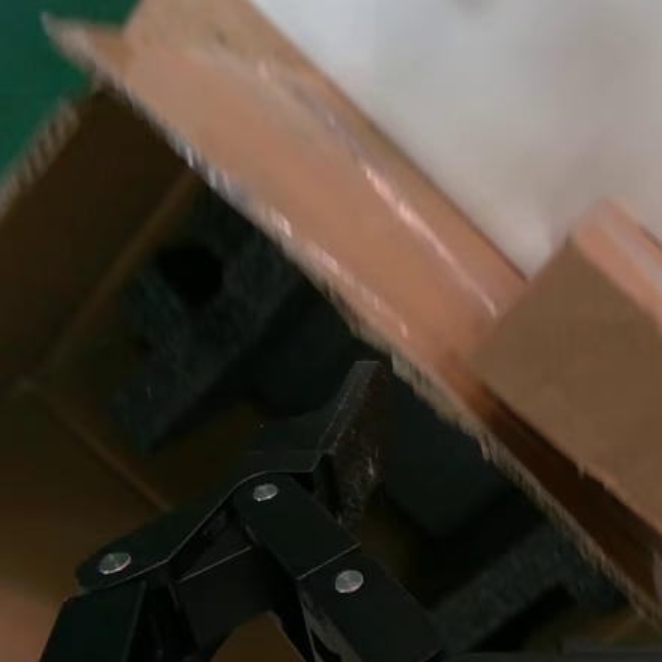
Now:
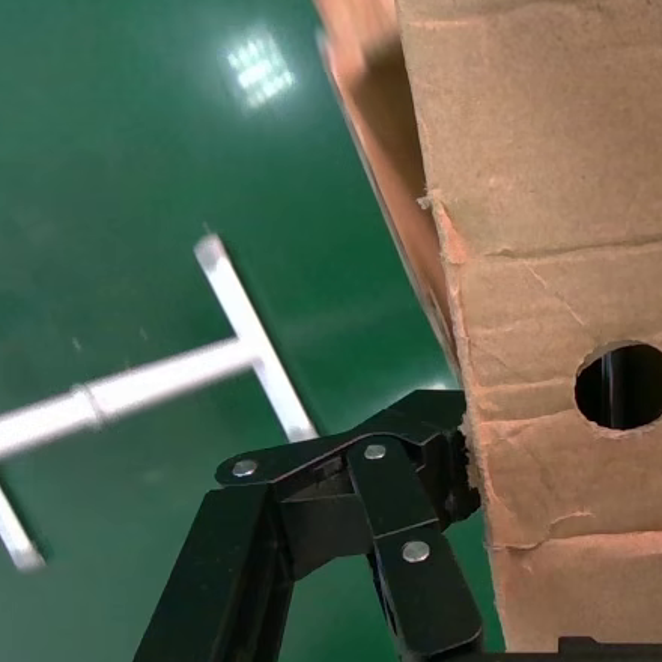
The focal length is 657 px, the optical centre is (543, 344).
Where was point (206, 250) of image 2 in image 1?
hidden
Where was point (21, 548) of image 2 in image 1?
out of view
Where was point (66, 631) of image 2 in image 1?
out of view
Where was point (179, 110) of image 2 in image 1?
out of view
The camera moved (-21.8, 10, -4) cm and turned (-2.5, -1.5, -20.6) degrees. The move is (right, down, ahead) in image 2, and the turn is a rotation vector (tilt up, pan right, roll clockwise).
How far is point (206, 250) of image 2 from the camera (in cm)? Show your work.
Same point in image 1: hidden, so can't triangulate
Depth by eye ≈ 125.0 cm
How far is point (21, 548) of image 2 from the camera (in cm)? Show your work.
Same point in image 1: out of view, so can't triangulate
Depth by eye ≈ 165.3 cm
